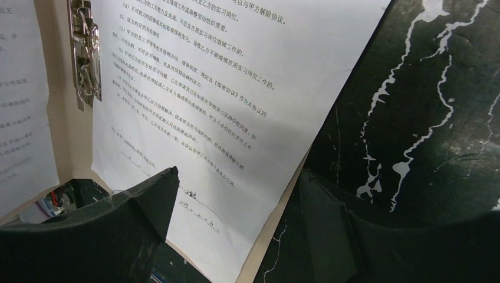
Q: Looking down from my wrist, is the metal clip seen at (84, 30) off to my left? (Y/N)
A: Y
Q: Tell me the gap between the fingertips and the sheet seen at (226, 70).
A: Roughly 2.5 in
Q: Camera-to-metal clip seen at (84, 30) range?
A: Roughly 8.8 in
